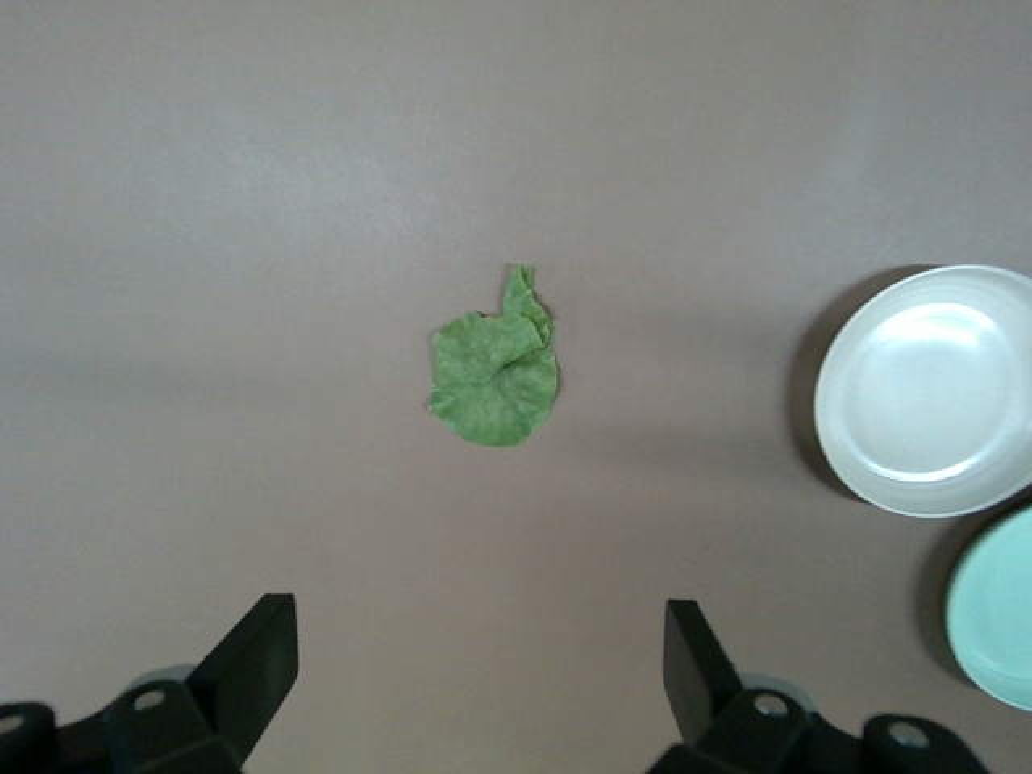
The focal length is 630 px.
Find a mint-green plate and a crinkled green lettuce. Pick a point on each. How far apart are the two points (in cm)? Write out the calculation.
Mint-green plate: pixel (1000, 603), depth ≈ 52.5 cm
Crinkled green lettuce: pixel (495, 365), depth ≈ 48.9 cm
Offset in the image plane ≈ 47.1 cm
Depth offset = 52.5 − 48.9 = 3.6 cm
Distance = √(offset in the image plane² + depth offset²) = √(47.1² + 3.6²) = 47.2 cm
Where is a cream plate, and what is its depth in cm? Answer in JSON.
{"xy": [929, 392], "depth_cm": 49.0}
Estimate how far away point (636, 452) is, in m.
0.518
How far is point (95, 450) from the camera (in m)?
0.533
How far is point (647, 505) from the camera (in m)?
0.528
